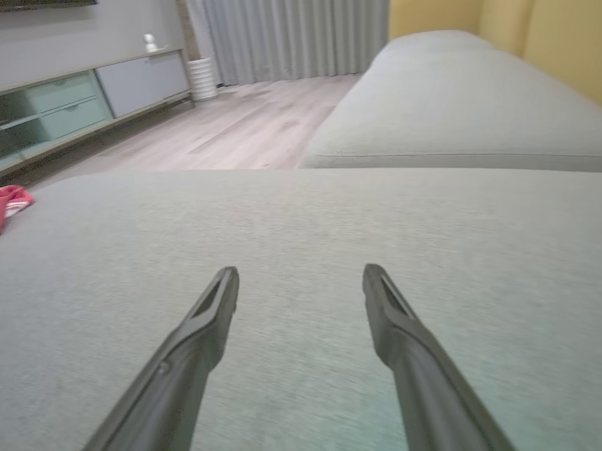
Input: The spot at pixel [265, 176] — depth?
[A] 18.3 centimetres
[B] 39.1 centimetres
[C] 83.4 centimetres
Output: B
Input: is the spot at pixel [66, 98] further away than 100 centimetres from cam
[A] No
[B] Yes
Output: B
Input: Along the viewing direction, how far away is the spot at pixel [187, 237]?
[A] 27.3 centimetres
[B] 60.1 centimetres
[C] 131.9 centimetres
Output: A
